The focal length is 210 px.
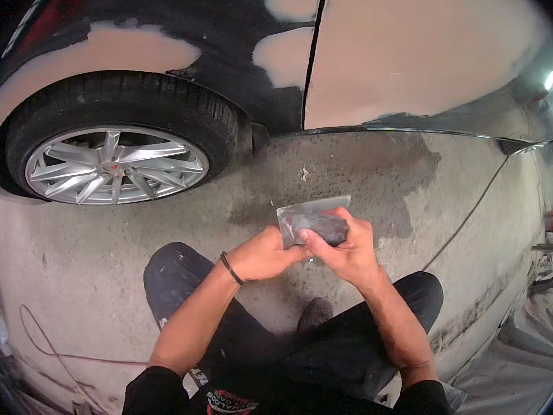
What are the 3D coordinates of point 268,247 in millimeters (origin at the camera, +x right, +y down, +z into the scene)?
(-11, 58, 304)

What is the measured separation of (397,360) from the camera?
257 millimetres

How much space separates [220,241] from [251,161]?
290mm

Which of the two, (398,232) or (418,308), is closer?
(418,308)

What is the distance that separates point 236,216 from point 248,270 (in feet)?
1.355

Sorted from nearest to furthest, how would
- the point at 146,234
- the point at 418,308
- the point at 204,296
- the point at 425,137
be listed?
the point at 204,296 < the point at 418,308 < the point at 146,234 < the point at 425,137

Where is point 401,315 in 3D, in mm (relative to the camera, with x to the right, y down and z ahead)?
(202, 173, 269)

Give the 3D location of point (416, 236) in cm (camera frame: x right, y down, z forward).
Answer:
(61.4, 12.1, 78.6)

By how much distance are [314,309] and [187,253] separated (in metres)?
0.491

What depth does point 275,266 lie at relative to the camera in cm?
30.7

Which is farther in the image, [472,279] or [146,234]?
[472,279]

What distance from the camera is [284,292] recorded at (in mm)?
680

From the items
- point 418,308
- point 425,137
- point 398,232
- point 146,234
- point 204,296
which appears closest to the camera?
point 204,296

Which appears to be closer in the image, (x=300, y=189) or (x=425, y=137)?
(x=300, y=189)

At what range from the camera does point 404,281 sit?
376mm

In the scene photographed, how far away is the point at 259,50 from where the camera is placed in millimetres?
181

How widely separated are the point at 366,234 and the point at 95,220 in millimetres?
905

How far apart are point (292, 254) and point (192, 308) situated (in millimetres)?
176

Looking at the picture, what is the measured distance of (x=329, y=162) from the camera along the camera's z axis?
0.766 metres

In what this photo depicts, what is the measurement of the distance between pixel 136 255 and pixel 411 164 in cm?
120.6

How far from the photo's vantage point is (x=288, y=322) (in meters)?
0.656

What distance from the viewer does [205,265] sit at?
385 millimetres

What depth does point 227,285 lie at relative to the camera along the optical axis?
11.51 inches
